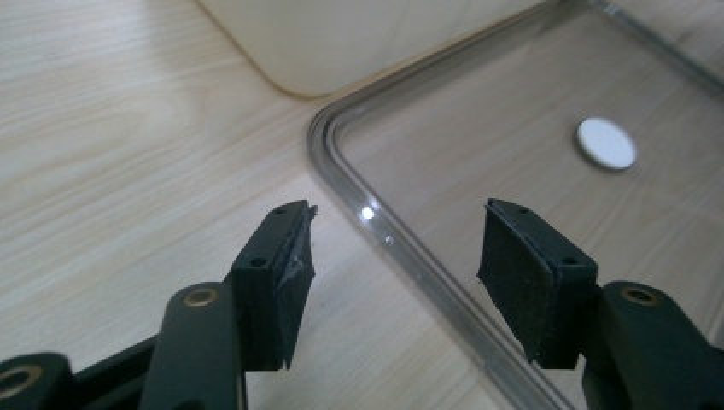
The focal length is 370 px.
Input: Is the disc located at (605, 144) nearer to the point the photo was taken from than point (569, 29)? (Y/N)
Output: Y
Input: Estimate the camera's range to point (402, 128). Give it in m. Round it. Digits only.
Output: 0.19
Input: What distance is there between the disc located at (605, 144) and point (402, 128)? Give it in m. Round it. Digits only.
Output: 0.12
